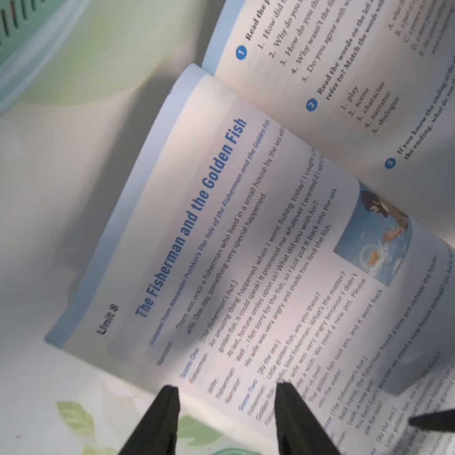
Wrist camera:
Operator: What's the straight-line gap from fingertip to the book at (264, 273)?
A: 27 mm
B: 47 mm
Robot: B: 47 mm
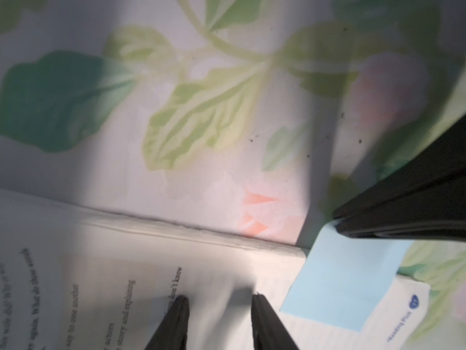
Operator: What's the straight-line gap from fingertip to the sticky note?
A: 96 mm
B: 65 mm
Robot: B: 65 mm
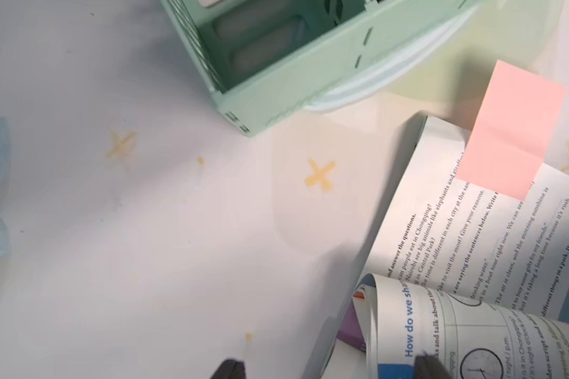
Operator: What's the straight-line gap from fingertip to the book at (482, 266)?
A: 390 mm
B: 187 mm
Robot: B: 187 mm
